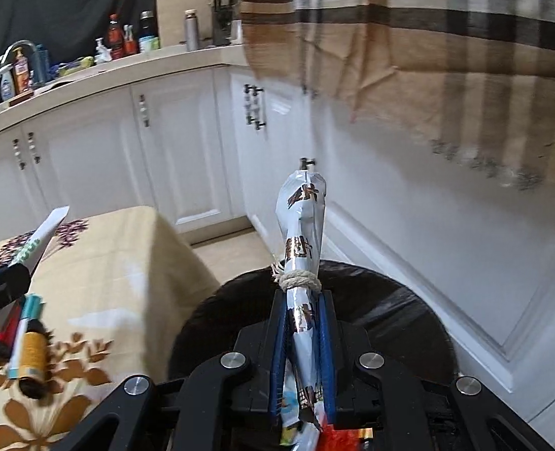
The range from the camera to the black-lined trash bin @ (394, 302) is 323 millimeters.
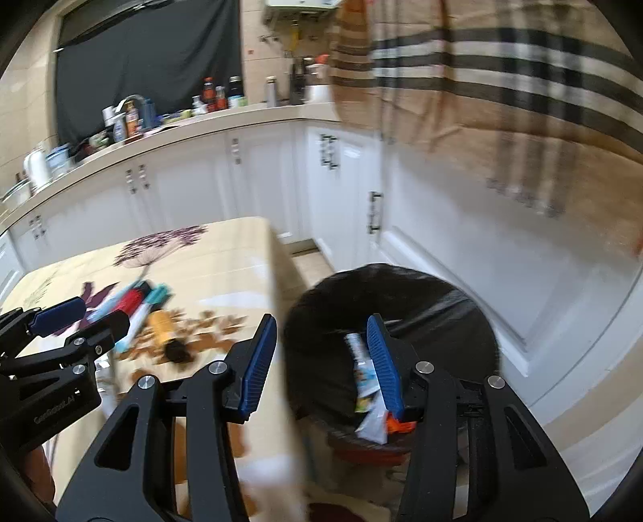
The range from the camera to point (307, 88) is 1056 millimeters.
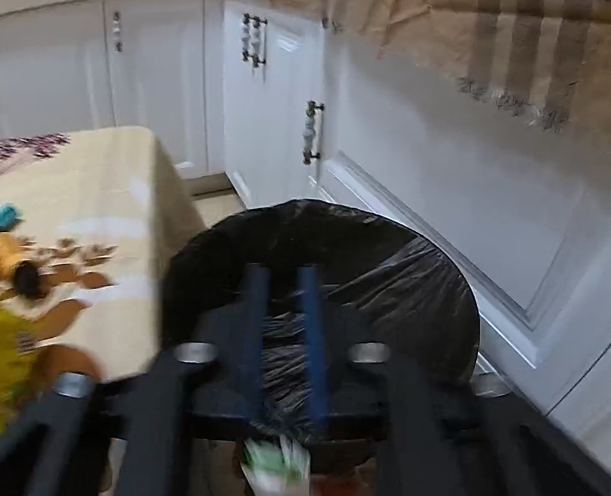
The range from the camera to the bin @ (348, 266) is 447 millimeters.
